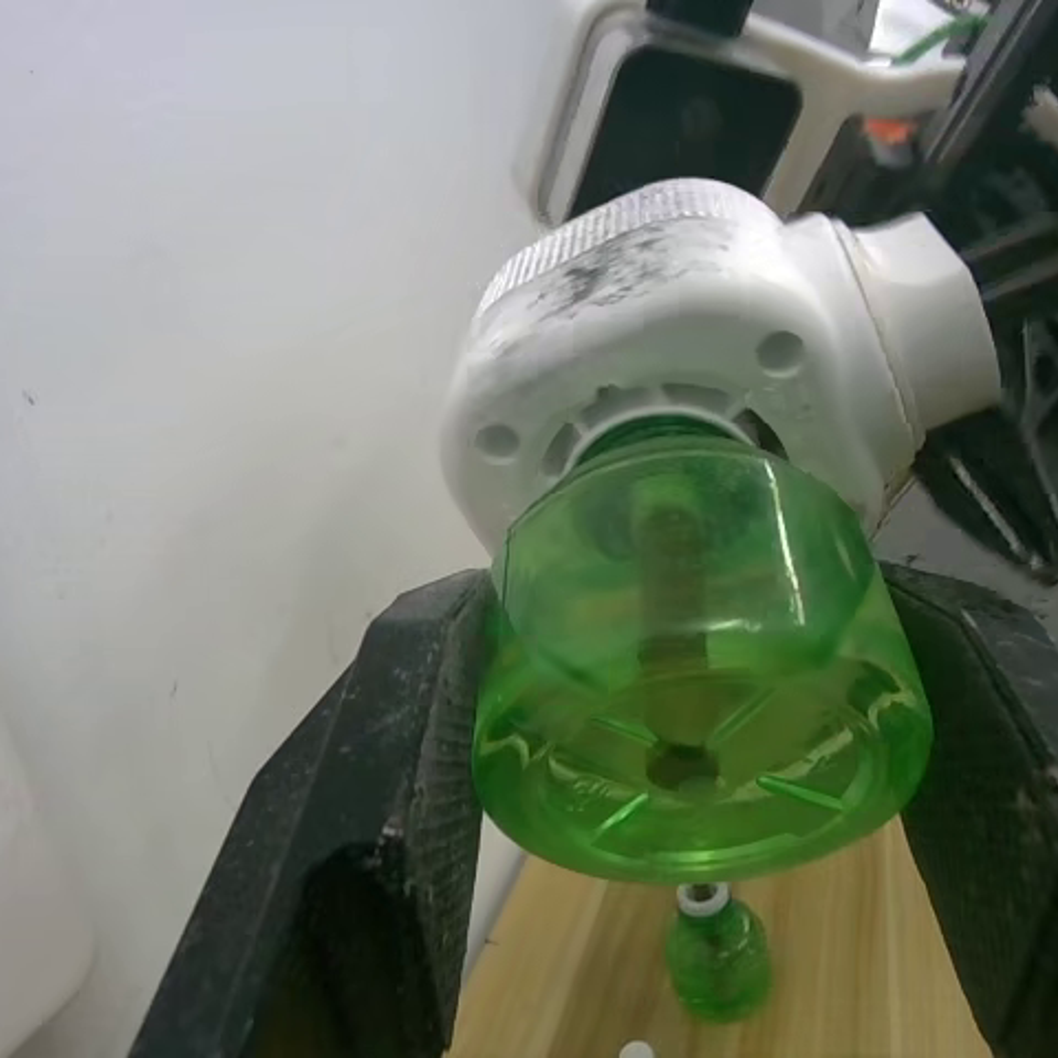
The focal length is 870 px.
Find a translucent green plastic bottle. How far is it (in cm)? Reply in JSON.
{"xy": [704, 706], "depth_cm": 7.5}
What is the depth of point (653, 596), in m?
0.076
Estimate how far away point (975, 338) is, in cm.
10.2
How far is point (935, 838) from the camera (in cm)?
7.6
